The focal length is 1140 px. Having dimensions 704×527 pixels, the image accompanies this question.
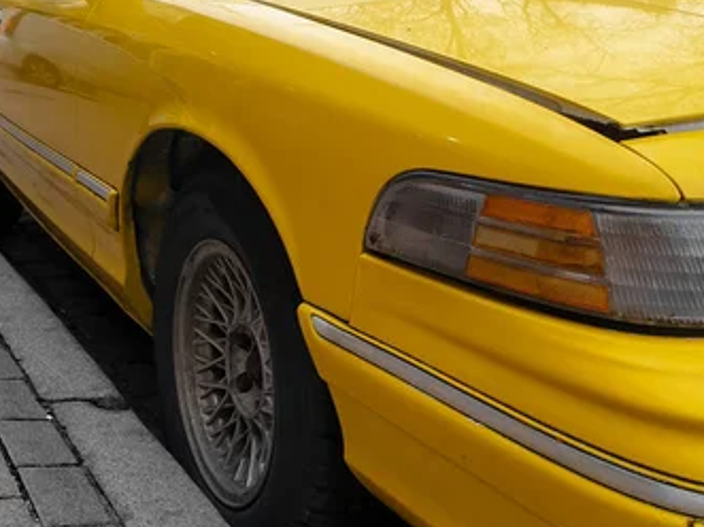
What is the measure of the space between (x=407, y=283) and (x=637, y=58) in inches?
20.6

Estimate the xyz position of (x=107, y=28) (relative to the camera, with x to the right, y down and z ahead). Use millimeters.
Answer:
(-614, -592, 2912)

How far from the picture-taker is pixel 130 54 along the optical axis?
275 centimetres

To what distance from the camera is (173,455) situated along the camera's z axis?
284cm

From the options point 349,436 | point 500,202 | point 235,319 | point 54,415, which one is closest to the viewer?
point 500,202

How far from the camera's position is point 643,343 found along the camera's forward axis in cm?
149

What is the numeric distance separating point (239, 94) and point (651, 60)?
2.68ft

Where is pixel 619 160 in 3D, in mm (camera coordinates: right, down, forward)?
(361, -139, 1527)

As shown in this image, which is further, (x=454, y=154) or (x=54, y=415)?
(x=54, y=415)

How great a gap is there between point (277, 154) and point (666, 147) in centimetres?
81

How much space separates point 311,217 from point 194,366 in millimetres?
851

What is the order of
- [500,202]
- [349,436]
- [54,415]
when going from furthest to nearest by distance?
[54,415] > [349,436] > [500,202]

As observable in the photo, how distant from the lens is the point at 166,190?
9.29ft

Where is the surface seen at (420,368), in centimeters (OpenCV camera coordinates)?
(10, 16, 174)

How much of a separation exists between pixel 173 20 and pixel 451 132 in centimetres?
109

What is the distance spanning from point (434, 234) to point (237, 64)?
717 mm

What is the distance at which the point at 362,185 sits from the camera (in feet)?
6.15

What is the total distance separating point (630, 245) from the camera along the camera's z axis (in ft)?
5.00

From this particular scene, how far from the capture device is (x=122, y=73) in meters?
2.81

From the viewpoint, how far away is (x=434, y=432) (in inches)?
67.7

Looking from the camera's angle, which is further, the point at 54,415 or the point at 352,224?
the point at 54,415

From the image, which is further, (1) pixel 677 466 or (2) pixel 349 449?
(2) pixel 349 449

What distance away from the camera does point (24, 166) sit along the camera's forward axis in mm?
3978
